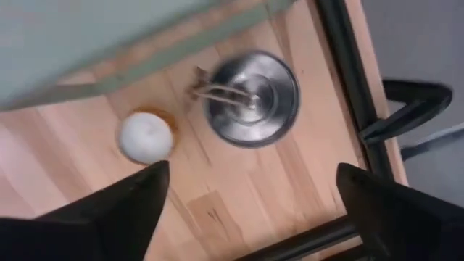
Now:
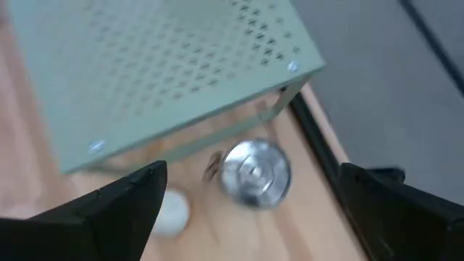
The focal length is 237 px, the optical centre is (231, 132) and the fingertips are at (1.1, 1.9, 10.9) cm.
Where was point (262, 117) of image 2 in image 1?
[270, 6]
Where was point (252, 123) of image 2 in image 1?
[256, 18]
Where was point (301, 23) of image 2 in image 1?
out of view
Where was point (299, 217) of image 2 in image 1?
[301, 139]
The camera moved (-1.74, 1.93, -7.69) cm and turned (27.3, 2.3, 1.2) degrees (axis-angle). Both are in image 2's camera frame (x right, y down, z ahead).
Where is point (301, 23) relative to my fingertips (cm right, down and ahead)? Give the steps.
Same point in image 1: out of view, so can't triangulate
Depth ≈ 21.3 cm
Right of the camera = (x − centre x) × depth ÷ focal length = (301 − 231) × 21.3 ÷ 237 = 6.3 cm
Down from the camera = (y − centre y) × depth ÷ focal length = (23 − 132) × 21.3 ÷ 237 = -9.8 cm
Offset = (right, down, depth) − fingertips = (6.3, -9.8, 21.3) − (1.1, 1.9, 10.9) = (5.2, -11.7, 10.4) cm
If I closed now, would that point be between the fingertips? no
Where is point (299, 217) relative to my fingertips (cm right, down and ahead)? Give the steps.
Same point in image 1: (301, 139)
Lens distortion: small
With the camera's turn undone = (301, 139) rotated by (-27.3, -2.3, -1.2) degrees = (301, 261)
Parallax in y = 261 − 217 = 44 px
Pixels from centre = 261 − 132 = 129 px
Depth = (focal length × move down − pixels from centre × move ahead) ÷ parallax = (237 × 1.93 − 129 × (-7.69)) ÷ 44 = (457.41 − (-992.01)) ÷ 44 = 1449.42 ÷ 44 = 32.9 cm
Right of the camera = (x − centre x) × depth ÷ focal length = (299 − 231) × 32.9 ÷ 237 = 9.4 cm
Down from the camera = (y − centre y) × depth ÷ focal length = (217 − 132) × 32.9 ÷ 237 = 11.8 cm
Offset = (right, down, depth) − fingertips = (9.4, 11.8, 32.9) − (1.1, 1.9, 10.9) = (8.3, 9.9, 22.0) cm
If I closed now, would that point be between the fingertips? no
